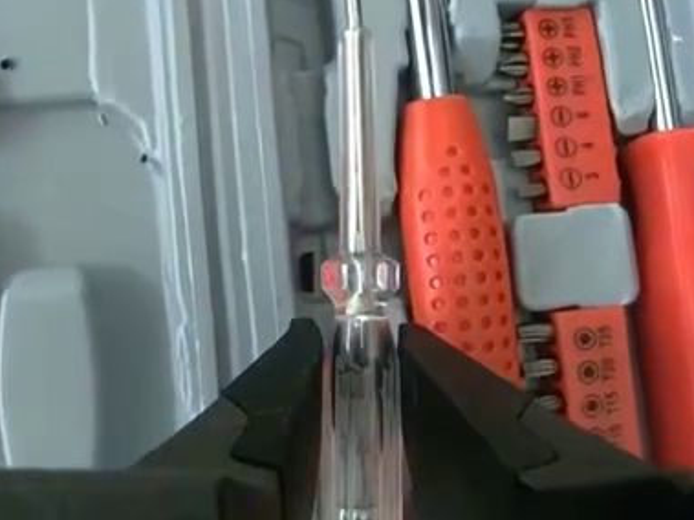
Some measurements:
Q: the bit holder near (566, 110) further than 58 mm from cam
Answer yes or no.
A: yes
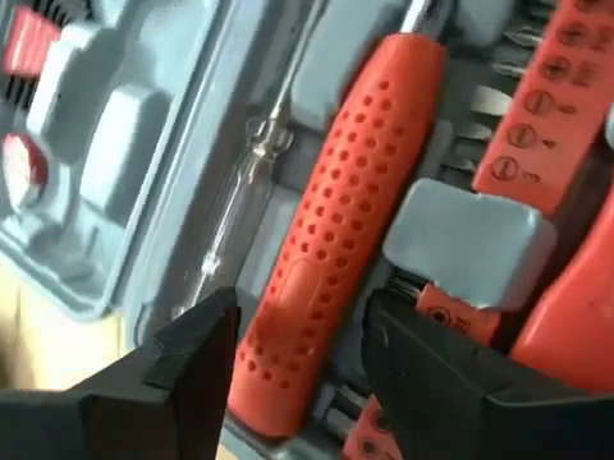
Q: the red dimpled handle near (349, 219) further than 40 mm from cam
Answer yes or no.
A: yes
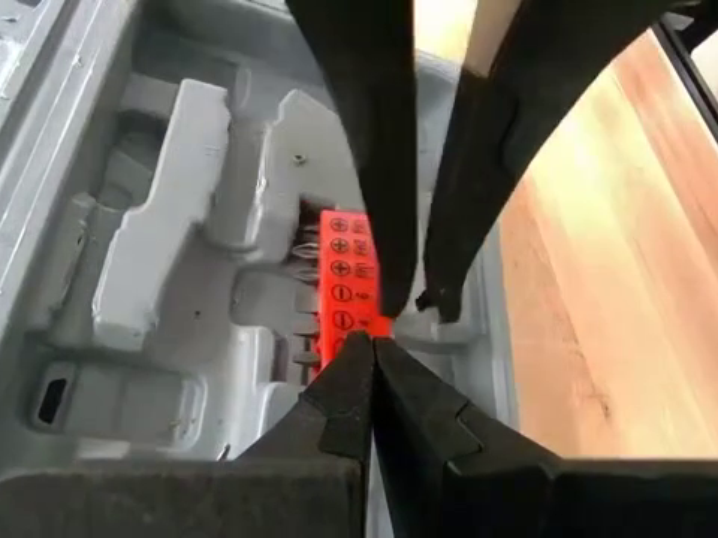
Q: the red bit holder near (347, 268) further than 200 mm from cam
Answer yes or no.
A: no
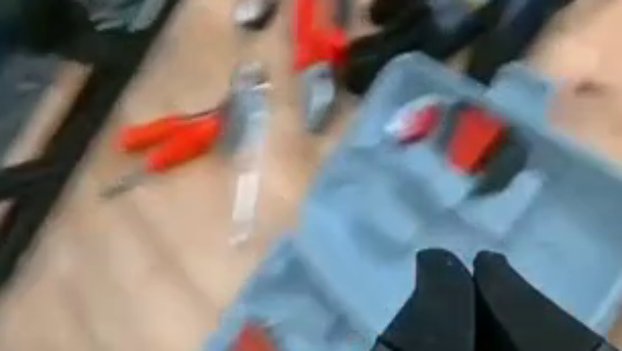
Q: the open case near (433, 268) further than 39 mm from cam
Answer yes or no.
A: yes
